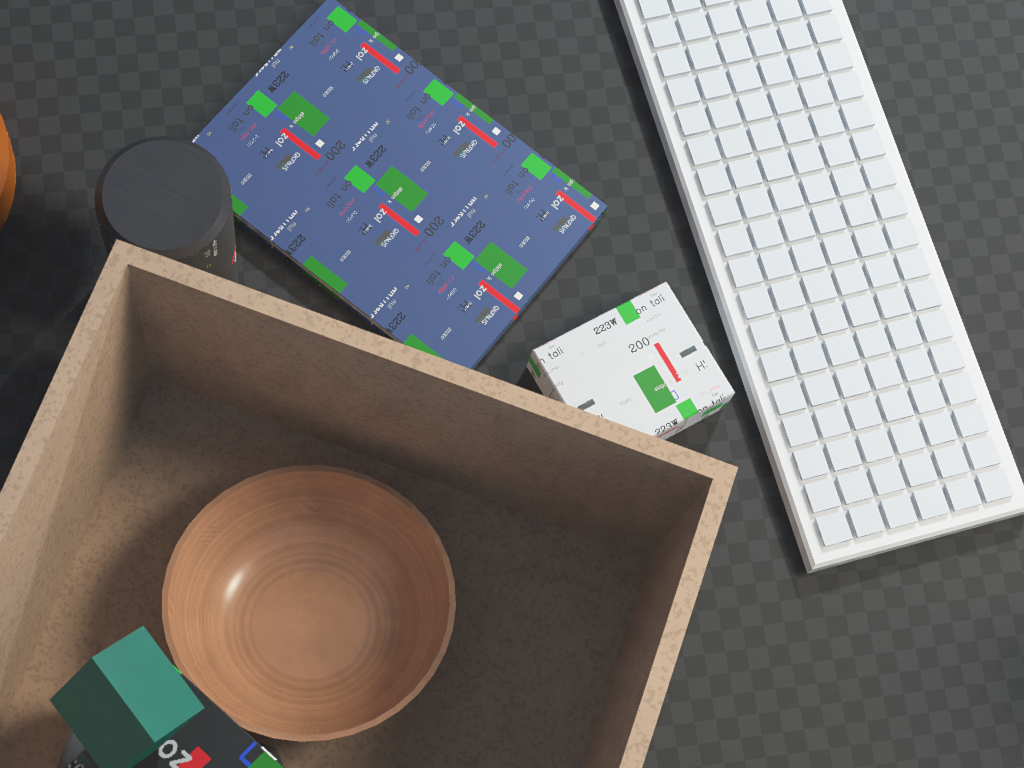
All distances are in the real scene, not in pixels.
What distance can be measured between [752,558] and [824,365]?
0.375 ft

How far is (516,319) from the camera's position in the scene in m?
1.052

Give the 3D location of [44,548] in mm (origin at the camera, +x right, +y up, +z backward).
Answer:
(-222, -78, -902)

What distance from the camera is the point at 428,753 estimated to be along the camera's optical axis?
3.186 feet

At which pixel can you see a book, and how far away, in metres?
[395,189], 1.056 metres

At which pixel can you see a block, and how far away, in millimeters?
[126,701], 816 millimeters

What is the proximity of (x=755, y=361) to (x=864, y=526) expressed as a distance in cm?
10.8

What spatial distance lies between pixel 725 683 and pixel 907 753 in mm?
103

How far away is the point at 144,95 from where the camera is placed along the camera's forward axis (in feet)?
3.509

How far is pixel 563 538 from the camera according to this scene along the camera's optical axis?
101.4 centimetres

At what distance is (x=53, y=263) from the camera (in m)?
1.033

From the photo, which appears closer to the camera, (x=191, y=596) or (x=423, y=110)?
(x=191, y=596)

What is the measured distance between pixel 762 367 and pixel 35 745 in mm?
432

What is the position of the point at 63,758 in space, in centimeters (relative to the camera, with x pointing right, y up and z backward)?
(-21.1, -17.6, -89.4)

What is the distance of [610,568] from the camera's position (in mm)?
1011

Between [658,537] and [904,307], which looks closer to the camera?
[658,537]

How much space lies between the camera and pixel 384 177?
1.057 meters

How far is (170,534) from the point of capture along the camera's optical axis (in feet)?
3.253
